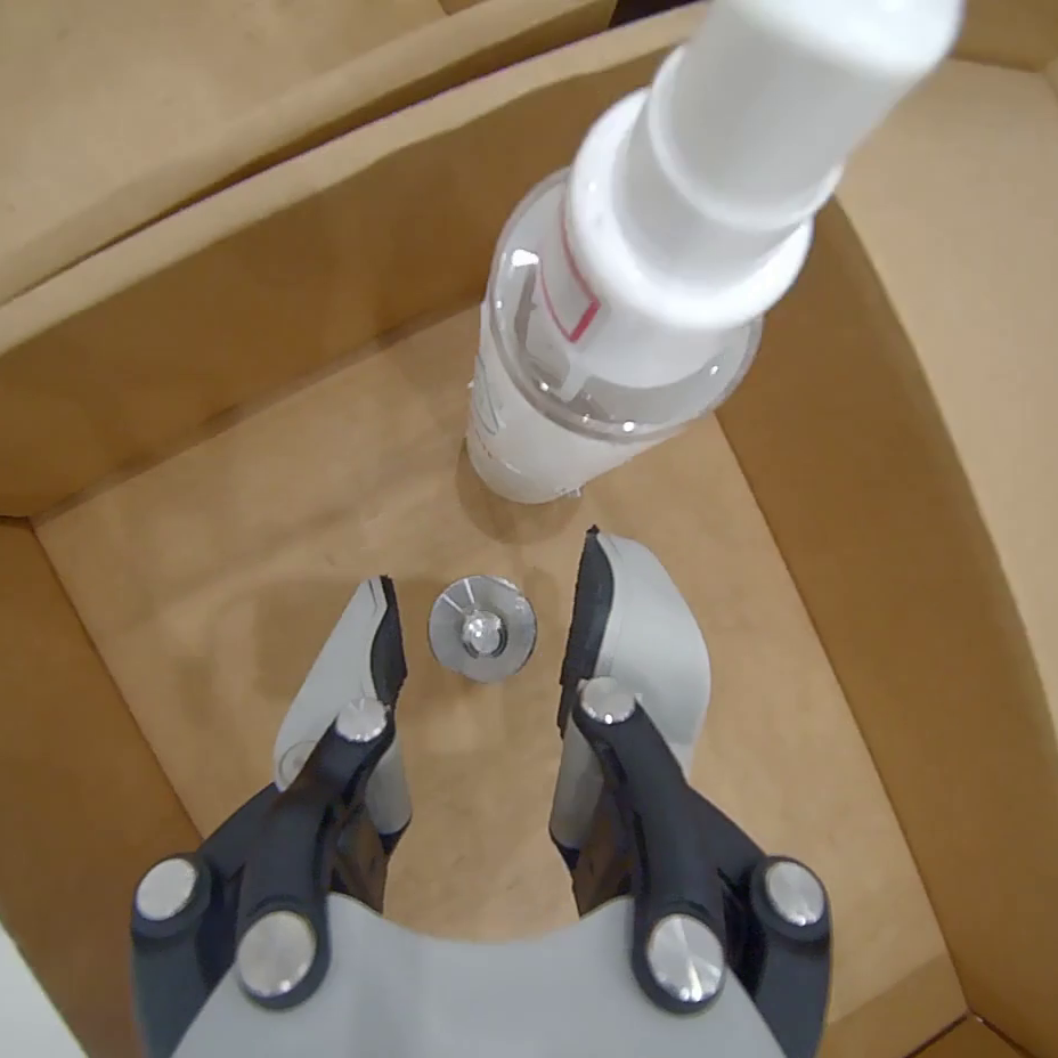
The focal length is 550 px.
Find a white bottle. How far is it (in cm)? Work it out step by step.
Pixel: (618, 330)
Edges: (578, 151), (791, 285)
Apparent size = sqrt((791 - 578)**2 + (285 - 151)**2) = 252 px
Actual size ~ 2.7 cm
Distance = focal length * actual size / apparent size = 550 * 2.7 / 252 = 5.9 cm
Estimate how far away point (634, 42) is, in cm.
10.2
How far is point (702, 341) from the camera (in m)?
0.06
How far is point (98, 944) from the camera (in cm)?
11.5
